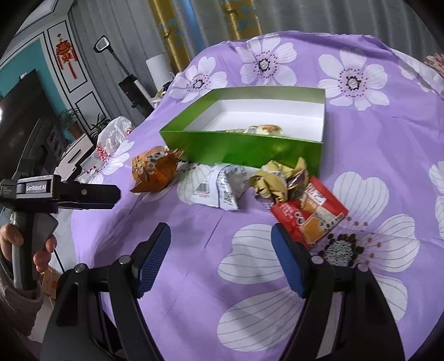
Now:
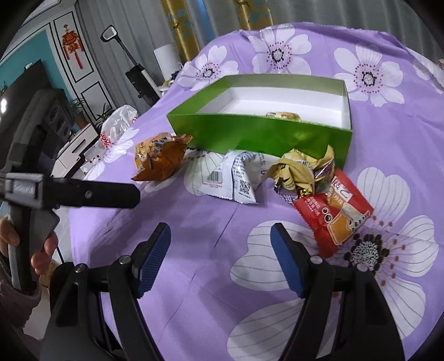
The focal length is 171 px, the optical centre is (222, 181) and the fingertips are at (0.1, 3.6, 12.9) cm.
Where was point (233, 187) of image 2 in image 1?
[219, 197]
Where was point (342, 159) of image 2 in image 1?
[317, 167]
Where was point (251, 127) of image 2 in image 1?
[235, 142]
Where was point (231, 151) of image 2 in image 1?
[216, 165]
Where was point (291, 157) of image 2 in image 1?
[267, 169]
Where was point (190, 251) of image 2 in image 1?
[183, 252]
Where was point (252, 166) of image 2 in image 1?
[234, 177]
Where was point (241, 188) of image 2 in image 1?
[225, 197]
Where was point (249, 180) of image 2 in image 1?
[232, 190]
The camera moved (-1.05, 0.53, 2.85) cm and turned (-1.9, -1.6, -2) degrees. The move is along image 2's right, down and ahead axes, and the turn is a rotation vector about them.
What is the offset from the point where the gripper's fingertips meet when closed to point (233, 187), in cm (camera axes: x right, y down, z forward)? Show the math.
Match in image 1: (219, 197)
Lens distortion: small
Without the rotation = (219, 197) rotated by (1.9, 1.6, 2) degrees = (223, 191)
Parallax in x = 223 - 233 = -10 px
Pixels from centre = 223 - 222 = 1 px
Depth = (focal length * move right - pixels from centre * move ahead) / parallax = (171 * (-1.05) - 1 * 2.85) / (-10) = (-179.55 - 2.85) / (-10) = -182.4 / (-10) = 18.2 cm
Right of the camera = (x - centre x) * depth / focal length = (233 - 222) * 18.2 / 171 = 1.2 cm
Down from the camera = (y - centre y) * depth / focal length = (187 - 181) * 18.2 / 171 = 0.6 cm
From the fingertips = (right, down, depth) - fingertips = (1.2, 0.6, 18.2) - (0.1, 3.6, 12.9) = (1.1, -3.0, 5.3) cm
Between the fingers? no
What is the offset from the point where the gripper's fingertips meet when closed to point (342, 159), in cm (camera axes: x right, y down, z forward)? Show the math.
Match in image 1: (317, 167)
Lens distortion: too large to triangulate
Depth by eye: about 14.7 cm
Right of the camera: about 12.7 cm
Down from the camera: about -2.4 cm
From the fingertips = (right, down, depth) - fingertips = (12.7, -2.4, 14.7) - (0.1, 3.6, 12.9) = (12.6, -6.0, 1.8) cm
Between the fingers? no
